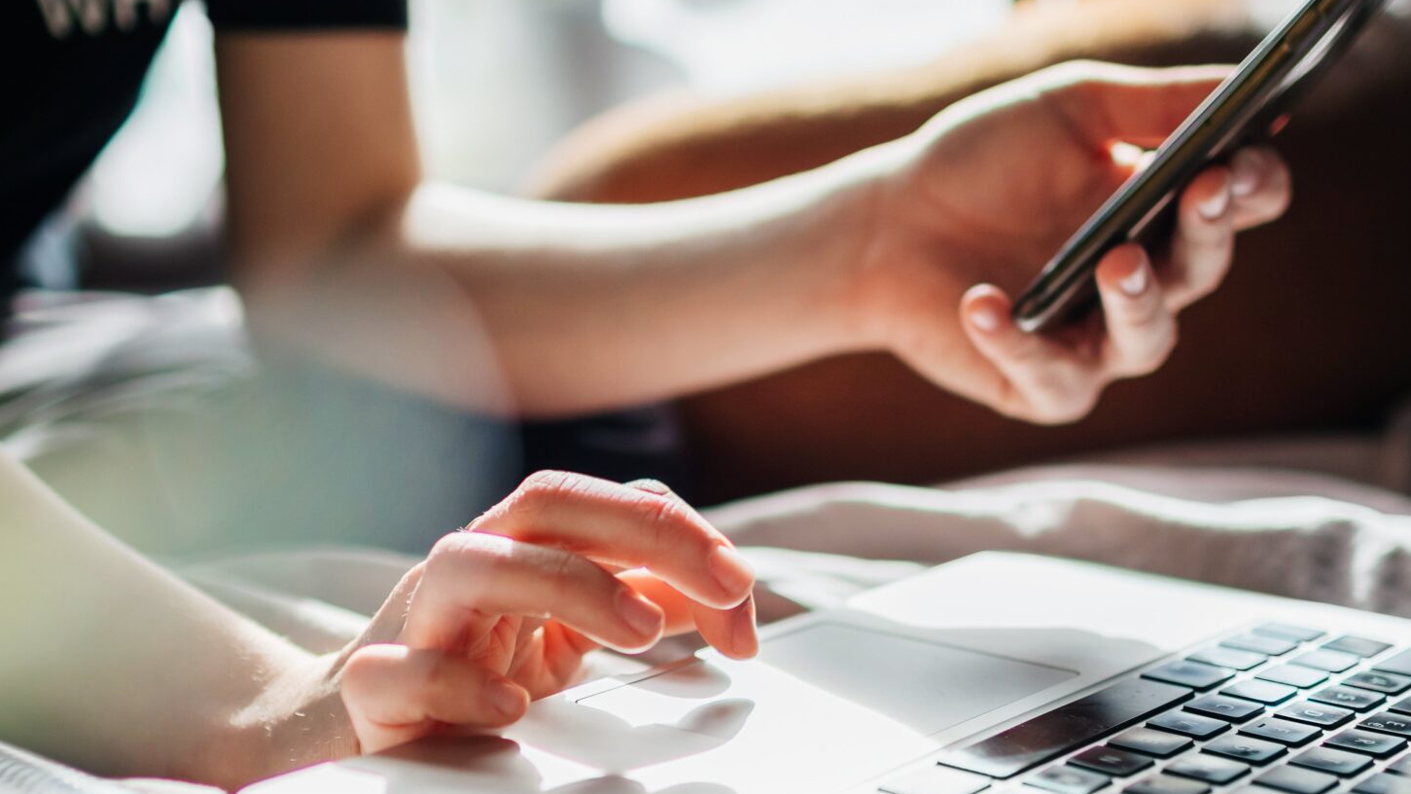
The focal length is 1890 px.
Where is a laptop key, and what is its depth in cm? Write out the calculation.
Location: (1063, 730)
Opposite edges: (951, 767), (1178, 687)
Apparent size = √((1178 − 951)² + (767 − 687)²) = 241 px
Physical size ≈ 5.6 cm
Depth = focal length × physical size ÷ apparent size = 1890 × 5.6 ÷ 241 = 43.9 cm
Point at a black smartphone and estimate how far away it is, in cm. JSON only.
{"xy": [1222, 125], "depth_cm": 55.4}
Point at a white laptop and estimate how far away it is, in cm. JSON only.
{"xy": [1111, 754], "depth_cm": 42.3}
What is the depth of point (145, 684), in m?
0.53
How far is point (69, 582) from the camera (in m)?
0.54
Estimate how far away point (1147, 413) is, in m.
0.82
